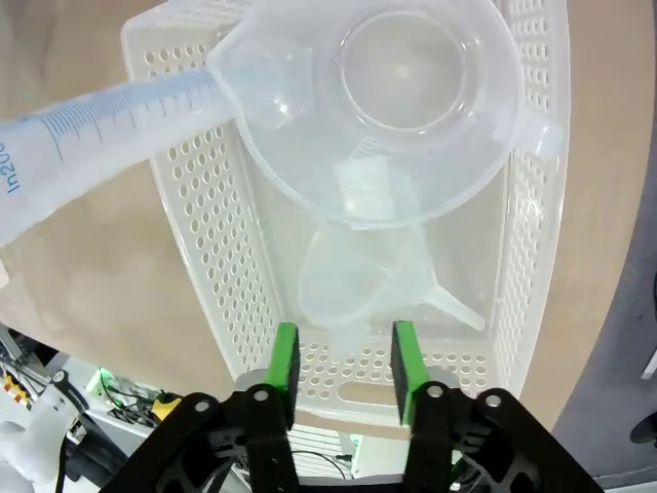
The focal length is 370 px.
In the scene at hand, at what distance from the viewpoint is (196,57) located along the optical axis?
0.678 ft

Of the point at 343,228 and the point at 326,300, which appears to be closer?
the point at 343,228

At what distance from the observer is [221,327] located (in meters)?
0.26

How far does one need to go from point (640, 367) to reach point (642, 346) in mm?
154

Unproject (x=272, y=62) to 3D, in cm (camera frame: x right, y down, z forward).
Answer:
(-3.8, -12.3, 22.1)

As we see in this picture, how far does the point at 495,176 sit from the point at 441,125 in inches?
1.88

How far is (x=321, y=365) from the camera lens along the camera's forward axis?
0.31m

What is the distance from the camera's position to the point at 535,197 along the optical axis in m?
0.17

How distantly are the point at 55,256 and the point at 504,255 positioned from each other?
1.719 feet

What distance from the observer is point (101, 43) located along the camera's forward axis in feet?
0.79

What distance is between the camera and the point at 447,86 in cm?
20.2

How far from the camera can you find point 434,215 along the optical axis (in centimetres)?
24.7

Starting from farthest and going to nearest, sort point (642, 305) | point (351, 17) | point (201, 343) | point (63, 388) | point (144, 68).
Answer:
point (642, 305), point (63, 388), point (201, 343), point (351, 17), point (144, 68)

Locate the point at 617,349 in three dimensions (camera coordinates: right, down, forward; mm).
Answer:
(1246, 433, 1230)

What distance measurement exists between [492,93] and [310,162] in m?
0.13

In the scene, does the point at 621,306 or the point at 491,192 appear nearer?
the point at 491,192

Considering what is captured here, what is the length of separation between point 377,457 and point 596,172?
1.705 feet

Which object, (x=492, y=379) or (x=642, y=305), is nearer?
(x=492, y=379)

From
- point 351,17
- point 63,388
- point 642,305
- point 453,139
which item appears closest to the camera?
point 351,17

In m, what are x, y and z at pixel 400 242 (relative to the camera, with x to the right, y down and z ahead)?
(0.051, -0.005, 0.266)

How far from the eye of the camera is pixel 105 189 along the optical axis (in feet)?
1.05

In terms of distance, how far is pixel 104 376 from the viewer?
2.638 feet

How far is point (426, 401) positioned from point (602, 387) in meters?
1.89
